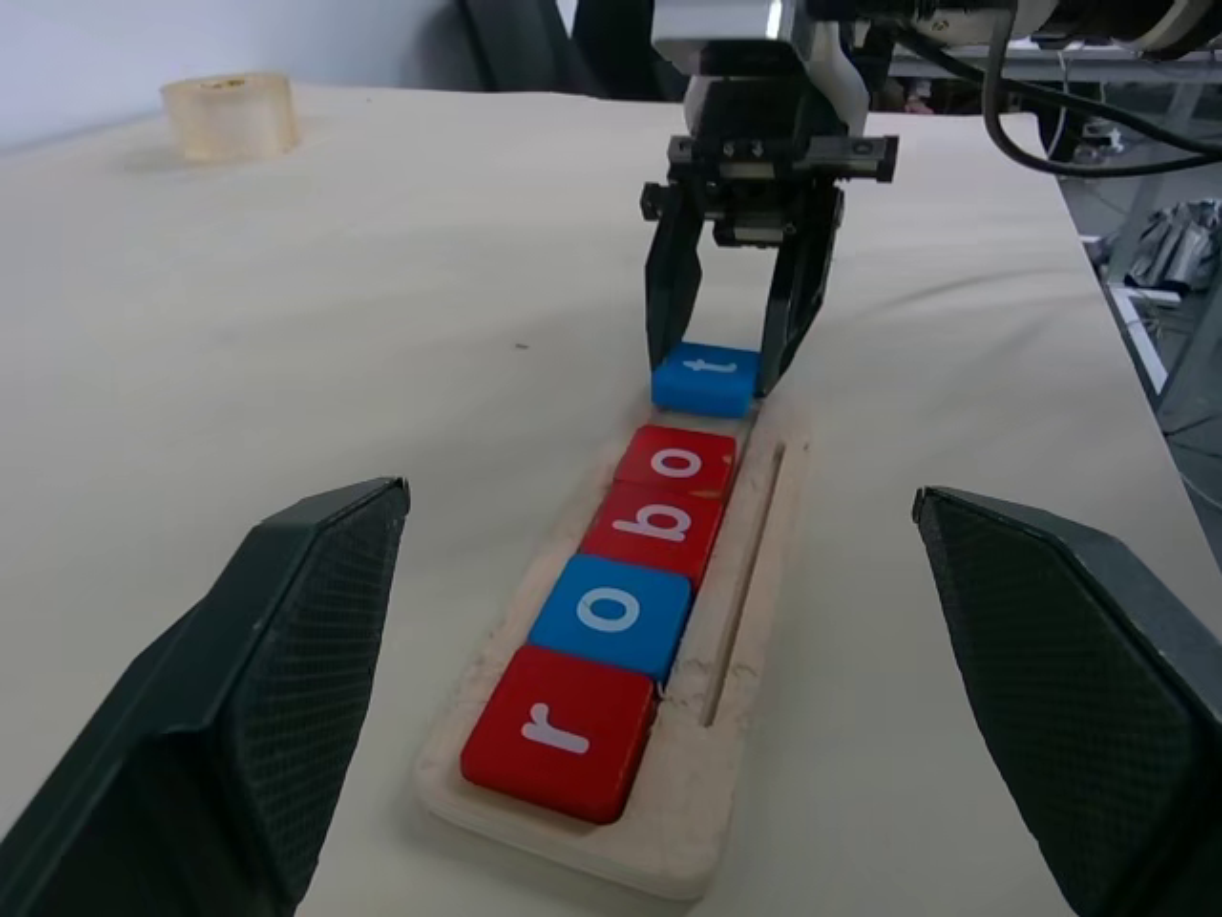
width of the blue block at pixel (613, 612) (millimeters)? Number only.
29
